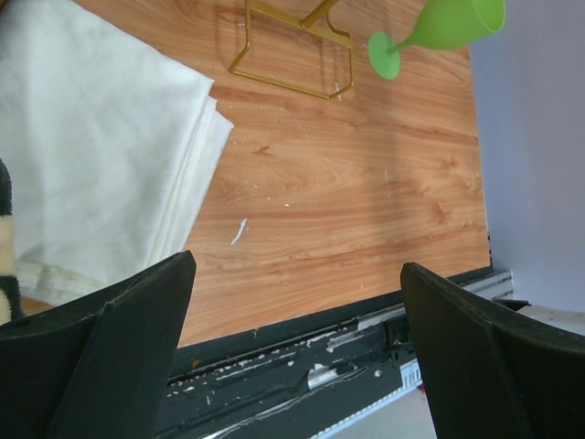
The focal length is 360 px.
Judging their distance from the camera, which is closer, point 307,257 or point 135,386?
point 135,386

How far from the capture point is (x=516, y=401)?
7.0 cm

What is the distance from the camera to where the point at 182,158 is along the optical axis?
0.34 metres

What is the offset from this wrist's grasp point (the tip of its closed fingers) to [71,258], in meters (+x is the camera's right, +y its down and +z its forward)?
(-0.180, 0.010, 0.132)

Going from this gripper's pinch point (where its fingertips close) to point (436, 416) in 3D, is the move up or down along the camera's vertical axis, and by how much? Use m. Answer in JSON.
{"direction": "down", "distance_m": 0.042}

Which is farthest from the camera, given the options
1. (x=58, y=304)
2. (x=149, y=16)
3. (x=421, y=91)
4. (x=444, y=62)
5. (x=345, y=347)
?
(x=444, y=62)

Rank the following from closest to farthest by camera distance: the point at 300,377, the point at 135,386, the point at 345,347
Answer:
the point at 135,386, the point at 300,377, the point at 345,347

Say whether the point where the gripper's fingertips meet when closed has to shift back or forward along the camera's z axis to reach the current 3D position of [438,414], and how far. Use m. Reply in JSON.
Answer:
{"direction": "back", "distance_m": 0.042}

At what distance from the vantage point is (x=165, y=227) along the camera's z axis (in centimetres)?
33.5

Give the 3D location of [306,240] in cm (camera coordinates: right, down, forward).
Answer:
(1.1, 2.2, 45.0)

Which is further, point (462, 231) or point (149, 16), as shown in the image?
point (462, 231)

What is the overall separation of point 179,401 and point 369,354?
0.27 m

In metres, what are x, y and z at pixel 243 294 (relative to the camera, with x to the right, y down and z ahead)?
(-0.060, 0.080, 0.395)

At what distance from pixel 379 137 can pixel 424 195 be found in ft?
0.44

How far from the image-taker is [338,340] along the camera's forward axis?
1.549 feet

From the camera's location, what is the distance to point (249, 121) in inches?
16.25

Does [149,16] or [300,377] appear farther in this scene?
[300,377]

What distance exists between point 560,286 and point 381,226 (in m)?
0.44

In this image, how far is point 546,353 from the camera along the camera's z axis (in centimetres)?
6.2

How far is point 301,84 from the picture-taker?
0.46m

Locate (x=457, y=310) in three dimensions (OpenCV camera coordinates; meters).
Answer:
(0.043, 0.024, 0.096)

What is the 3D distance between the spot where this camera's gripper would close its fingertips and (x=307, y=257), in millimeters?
301

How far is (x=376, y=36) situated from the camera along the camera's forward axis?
1.806ft

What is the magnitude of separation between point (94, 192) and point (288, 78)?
268 millimetres

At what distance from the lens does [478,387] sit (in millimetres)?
84

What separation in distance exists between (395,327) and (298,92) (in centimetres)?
36.0

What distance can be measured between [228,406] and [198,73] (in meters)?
0.35
